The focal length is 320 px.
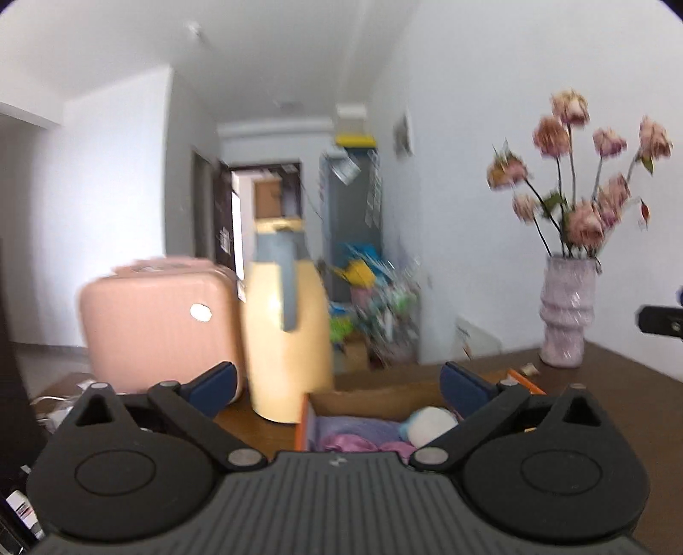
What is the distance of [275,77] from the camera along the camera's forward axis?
9.035 ft

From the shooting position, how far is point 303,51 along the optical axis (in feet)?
7.48

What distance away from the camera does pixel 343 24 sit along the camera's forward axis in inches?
73.49

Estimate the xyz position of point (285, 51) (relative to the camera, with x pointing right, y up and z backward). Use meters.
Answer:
(-0.486, 2.102, -2.266)

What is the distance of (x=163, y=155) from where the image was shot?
232.4 cm

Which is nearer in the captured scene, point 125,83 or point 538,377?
point 538,377

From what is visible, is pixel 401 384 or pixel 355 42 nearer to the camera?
pixel 401 384

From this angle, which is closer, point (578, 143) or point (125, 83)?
point (578, 143)

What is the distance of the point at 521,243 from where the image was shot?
104.4cm

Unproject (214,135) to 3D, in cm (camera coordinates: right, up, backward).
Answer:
(-176.1, 211.1, -388.0)

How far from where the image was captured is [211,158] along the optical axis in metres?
3.83

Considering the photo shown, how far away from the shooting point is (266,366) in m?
0.46

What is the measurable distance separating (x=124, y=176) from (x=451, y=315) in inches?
112.74

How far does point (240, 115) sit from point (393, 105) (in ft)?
7.88

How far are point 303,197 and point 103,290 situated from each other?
4460mm

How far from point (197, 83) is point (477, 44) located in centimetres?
283.2

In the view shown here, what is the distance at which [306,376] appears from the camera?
464 mm

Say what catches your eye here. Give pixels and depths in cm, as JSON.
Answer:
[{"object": "white plush ball", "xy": [429, 421], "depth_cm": 34.4}, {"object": "cardboard box", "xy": [376, 397], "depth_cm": 43.9}, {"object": "yellow jug", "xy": [290, 337], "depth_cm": 44.8}]
